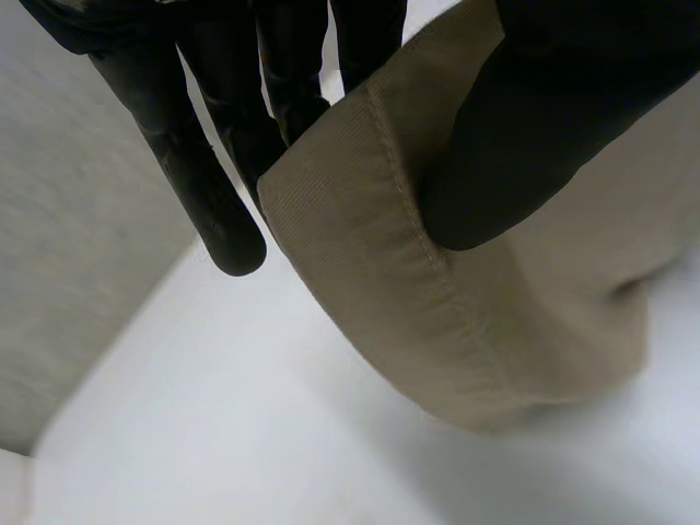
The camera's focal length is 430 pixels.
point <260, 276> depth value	0.517 meters
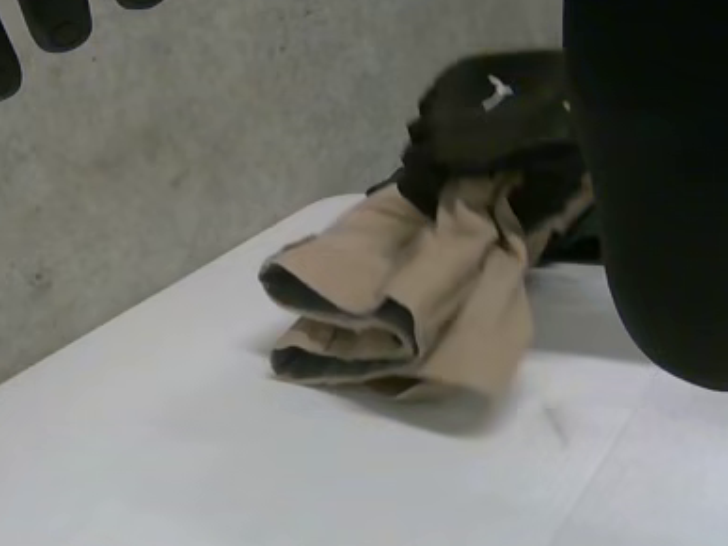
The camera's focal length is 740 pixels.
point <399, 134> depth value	1.190 meters
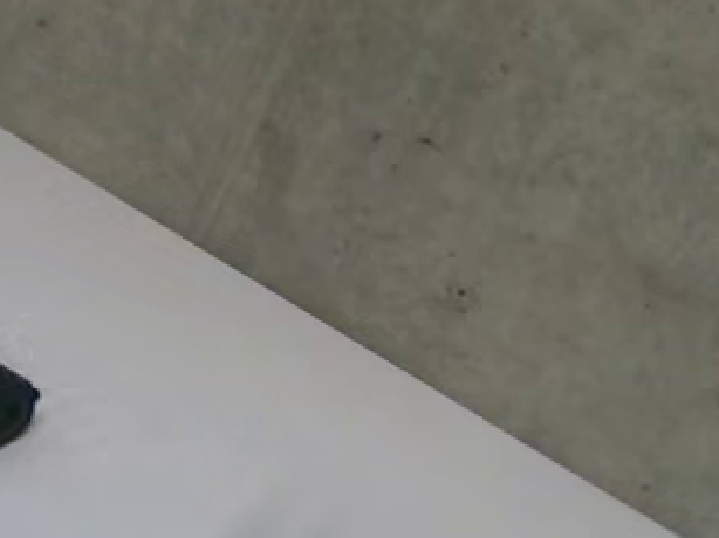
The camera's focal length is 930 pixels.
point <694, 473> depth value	0.690 meters
